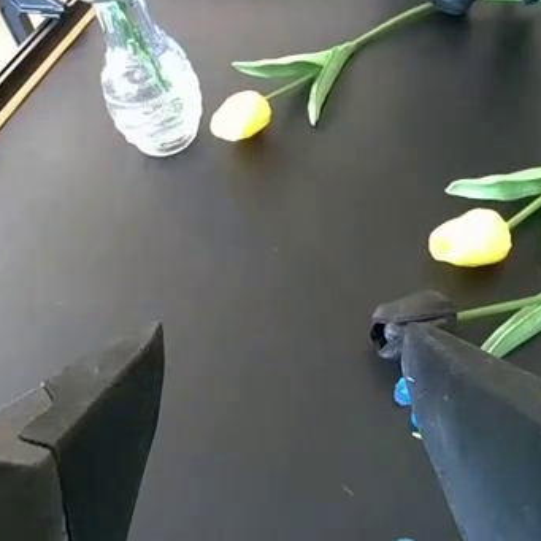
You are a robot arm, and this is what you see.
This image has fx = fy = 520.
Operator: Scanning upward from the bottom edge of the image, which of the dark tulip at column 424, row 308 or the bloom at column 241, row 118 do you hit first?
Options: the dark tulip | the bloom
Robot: the dark tulip
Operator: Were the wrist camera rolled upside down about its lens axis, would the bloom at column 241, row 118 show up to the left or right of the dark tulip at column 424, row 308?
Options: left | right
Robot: right
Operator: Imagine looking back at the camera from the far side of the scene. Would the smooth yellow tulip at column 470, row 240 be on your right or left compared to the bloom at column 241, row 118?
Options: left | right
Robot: left
